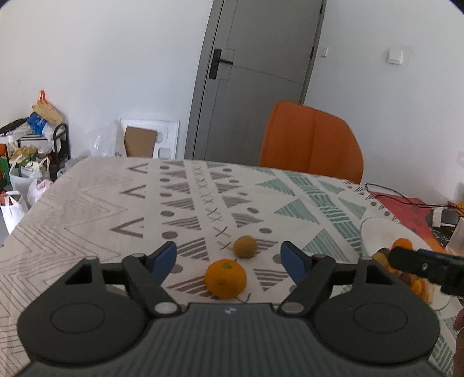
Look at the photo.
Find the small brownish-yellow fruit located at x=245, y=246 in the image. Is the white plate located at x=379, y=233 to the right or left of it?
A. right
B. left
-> A. right
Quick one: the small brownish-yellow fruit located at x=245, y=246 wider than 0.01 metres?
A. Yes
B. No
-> A. Yes
